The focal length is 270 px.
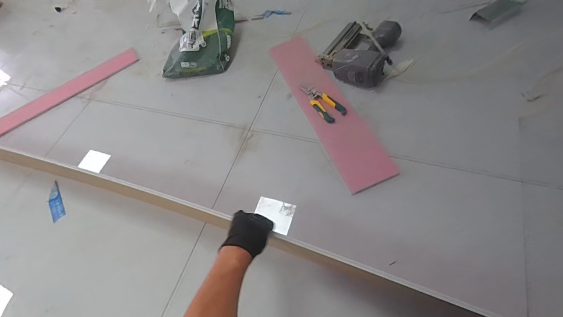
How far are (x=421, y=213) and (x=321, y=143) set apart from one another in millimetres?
345

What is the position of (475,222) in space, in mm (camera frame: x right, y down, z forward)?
(531, 176, 748)

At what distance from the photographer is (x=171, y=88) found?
1045mm

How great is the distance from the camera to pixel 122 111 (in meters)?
1.034

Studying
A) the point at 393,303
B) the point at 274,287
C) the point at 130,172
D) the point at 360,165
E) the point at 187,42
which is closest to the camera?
the point at 393,303

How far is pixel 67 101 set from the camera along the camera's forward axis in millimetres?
1101

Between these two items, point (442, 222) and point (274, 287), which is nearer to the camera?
point (274, 287)

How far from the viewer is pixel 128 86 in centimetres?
110.3

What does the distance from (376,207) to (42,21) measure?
1.768 meters

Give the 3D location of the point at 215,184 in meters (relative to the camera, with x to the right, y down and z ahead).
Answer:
(-0.196, 0.078, 0.808)

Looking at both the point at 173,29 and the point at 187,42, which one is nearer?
the point at 187,42

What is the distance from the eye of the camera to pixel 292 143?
2.750 ft

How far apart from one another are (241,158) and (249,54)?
41.4cm

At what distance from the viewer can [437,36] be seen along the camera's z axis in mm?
1097

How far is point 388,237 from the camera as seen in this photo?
77.5cm

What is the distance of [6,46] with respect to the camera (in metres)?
1.433

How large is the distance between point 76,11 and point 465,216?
186.1 centimetres

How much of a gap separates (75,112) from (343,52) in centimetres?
104.0

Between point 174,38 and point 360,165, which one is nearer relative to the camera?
point 360,165

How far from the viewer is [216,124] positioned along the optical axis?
94.8 centimetres

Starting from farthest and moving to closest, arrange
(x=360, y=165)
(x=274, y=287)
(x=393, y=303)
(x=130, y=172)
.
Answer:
(x=130, y=172) > (x=360, y=165) > (x=274, y=287) > (x=393, y=303)

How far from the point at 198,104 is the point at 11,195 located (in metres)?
0.706

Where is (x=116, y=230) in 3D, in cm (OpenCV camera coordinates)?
(-51.2, 22.3, 83.1)
